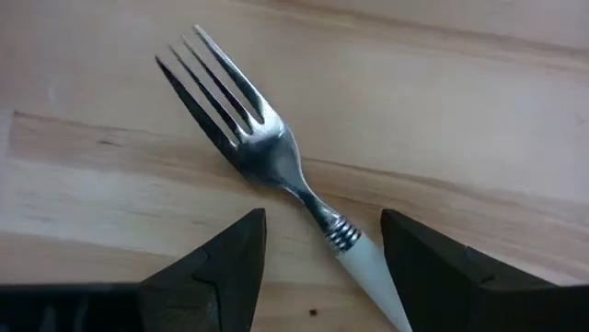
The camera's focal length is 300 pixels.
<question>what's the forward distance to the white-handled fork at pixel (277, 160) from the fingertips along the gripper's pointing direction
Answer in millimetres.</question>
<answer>6 millimetres more.</answer>
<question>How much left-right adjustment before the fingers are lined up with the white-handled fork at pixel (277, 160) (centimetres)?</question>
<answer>Around 1.7 centimetres to the left.</answer>
